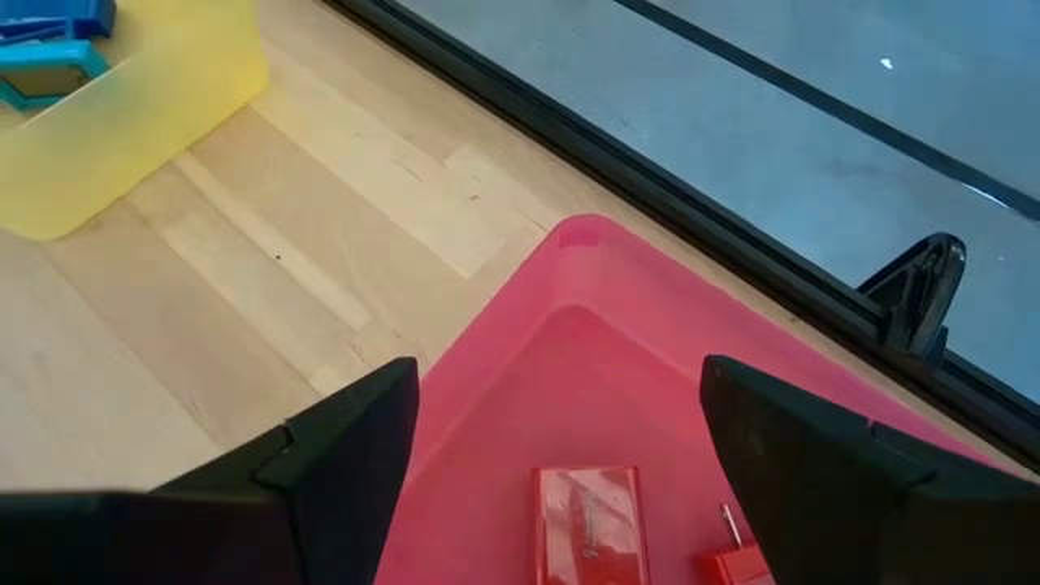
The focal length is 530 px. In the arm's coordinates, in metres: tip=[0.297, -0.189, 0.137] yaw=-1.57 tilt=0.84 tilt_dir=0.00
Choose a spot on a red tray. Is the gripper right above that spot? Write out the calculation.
Red tray: pixel (537, 374)
Where the gripper would land: (542, 473)
Offset right in the image: about -0.001 m
Offset up in the image: about 0.051 m
Image right, in the arm's axes = (cos(yaw), sin(yaw)) = (cos(-1.57), sin(-1.57)) = (0.001, -1.000)
Image up, in the arm's axes = (-sin(yaw), cos(yaw)) = (1.000, 0.001)
Move = offset right * image right + offset up * image up = -0.001 * (0.001, -1.000) + 0.051 * (1.000, 0.001) = (0.051, 0.001) m
New position = tip + move = (0.297, -0.189) + (0.051, 0.001) = (0.348, -0.188) m
Distance to move = sqrt(0.051^2 + 0.001^2) = 0.051 m
Lined up (within 0.02 m)? 0.051 >= 0.02, so no
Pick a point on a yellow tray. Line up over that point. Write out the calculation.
Yellow tray: pixel (132, 112)
Where the gripper would land: (542, 473)
Offset right in the image: about -0.217 m
Offset up in the image: about 0.178 m
Image right, in the arm's axes = (cos(yaw), sin(yaw)) = (cos(-1.57), sin(-1.57)) = (0.001, -1.000)
Image up, in the arm's axes = (-sin(yaw), cos(yaw)) = (1.000, 0.001)
Move = offset right * image right + offset up * image up = -0.217 * (0.001, -1.000) + 0.178 * (1.000, 0.001) = (0.178, 0.217) m
New position = tip + move = (0.297, -0.189) + (0.178, 0.217) = (0.475, 0.028) m
Distance to move = sqrt(0.178^2 + 0.217^2) = 0.281 m
Lined up already (within 0.02 m)? 0.281 >= 0.02, so no
